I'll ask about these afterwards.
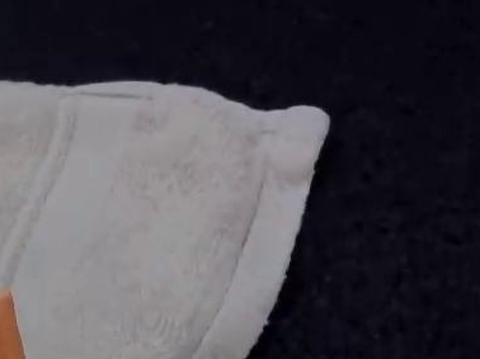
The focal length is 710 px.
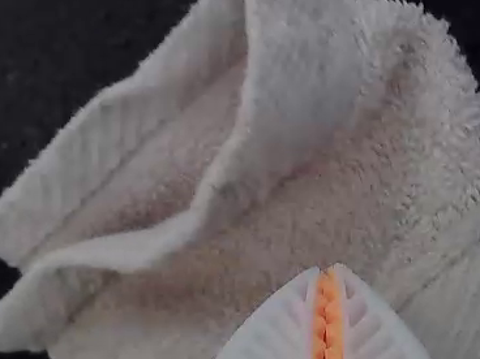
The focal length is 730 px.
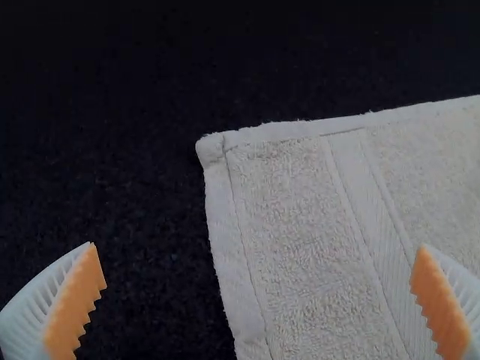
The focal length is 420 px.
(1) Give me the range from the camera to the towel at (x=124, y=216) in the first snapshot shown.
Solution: Around 19.5cm.
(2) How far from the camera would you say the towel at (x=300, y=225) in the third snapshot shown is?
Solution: Around 17.5cm.
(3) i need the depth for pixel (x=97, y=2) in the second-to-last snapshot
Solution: Around 31.7cm.
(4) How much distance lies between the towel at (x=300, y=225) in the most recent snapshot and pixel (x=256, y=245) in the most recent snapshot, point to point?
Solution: Around 2.1cm.
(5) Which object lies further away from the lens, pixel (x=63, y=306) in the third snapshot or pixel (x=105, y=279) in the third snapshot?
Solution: Pixel (x=105, y=279) in the third snapshot.
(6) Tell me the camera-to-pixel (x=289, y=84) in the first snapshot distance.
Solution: Around 21.3cm.
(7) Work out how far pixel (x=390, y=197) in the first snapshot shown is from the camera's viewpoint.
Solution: Around 18.9cm.
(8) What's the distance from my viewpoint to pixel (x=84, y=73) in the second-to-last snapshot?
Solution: Around 29.6cm.
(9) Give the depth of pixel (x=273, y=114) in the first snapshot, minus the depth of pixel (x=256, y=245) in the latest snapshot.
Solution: 3.4cm.
